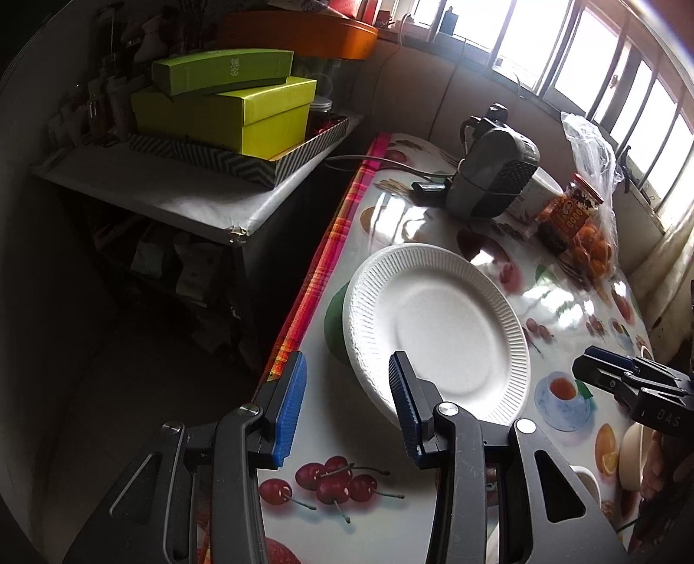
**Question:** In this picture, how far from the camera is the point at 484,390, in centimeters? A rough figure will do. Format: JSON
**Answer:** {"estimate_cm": 17}

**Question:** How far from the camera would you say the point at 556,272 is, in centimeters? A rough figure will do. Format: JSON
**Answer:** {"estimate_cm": 31}

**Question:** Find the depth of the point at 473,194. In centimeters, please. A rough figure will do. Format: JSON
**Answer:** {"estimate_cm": 26}

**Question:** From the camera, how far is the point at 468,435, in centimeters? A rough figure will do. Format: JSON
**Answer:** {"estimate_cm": 6}

